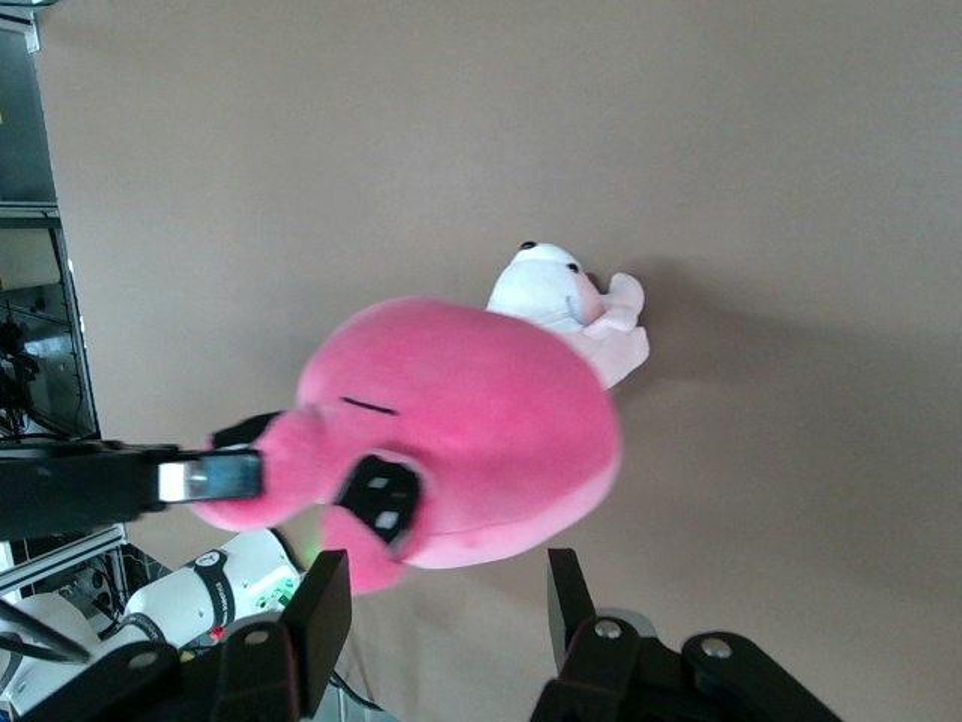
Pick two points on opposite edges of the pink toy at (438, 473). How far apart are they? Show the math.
Actual size ~ 13.5 cm
Endpoints: (305, 368), (531, 546)
Size in pixels = sqrt((531 - 305)**2 + (546 - 368)**2) = 288 px
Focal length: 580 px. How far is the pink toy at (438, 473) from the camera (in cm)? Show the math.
Distance = focal length * actual size / size in pixels = 580 * 13.5 / 288 = 27.2 cm
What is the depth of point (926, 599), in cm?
49.8
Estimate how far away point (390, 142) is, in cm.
72.7
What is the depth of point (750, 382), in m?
0.544
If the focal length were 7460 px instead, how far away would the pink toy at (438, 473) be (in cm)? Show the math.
Distance = focal length * actual size / size in pixels = 7460 * 13.5 / 288 = 349.7 cm
